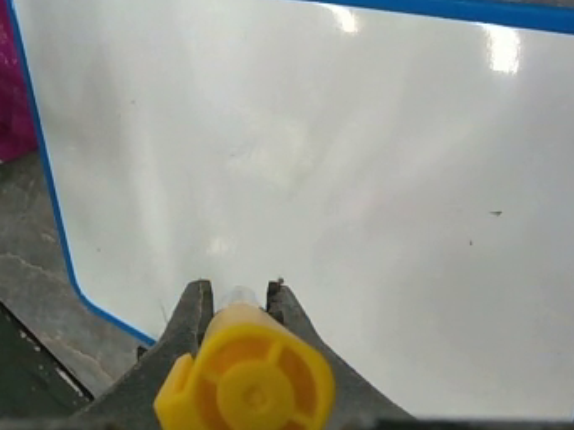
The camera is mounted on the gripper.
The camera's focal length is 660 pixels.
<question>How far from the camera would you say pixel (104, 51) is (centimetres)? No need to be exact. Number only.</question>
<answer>29</answer>
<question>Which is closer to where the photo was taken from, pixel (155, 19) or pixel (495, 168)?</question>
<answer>pixel (495, 168)</answer>
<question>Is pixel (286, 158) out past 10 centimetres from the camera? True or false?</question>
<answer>true</answer>
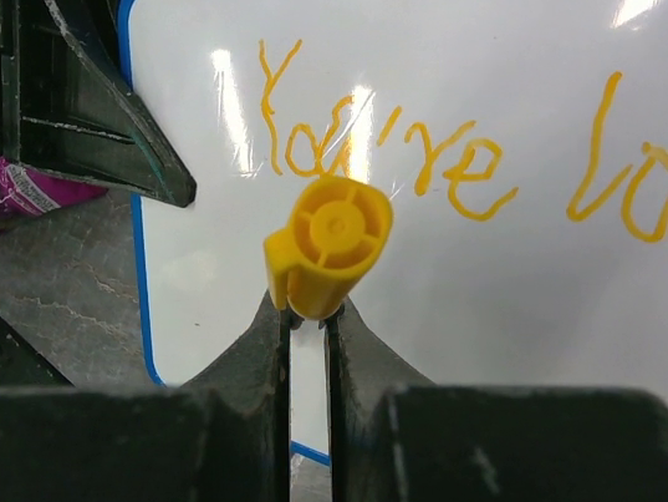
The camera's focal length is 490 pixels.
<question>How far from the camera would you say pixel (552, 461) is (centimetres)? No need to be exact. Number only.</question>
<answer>3</answer>
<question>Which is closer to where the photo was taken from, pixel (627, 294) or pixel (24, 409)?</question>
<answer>pixel (24, 409)</answer>
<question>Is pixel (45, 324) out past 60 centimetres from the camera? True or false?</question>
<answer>false</answer>
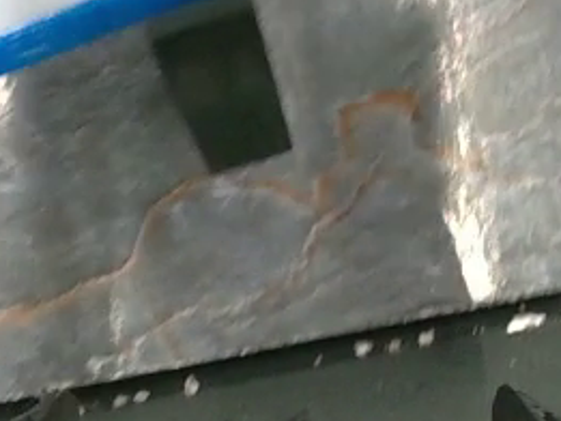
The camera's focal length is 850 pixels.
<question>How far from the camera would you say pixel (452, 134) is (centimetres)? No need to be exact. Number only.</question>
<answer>14</answer>
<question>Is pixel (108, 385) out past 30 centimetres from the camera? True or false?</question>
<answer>false</answer>
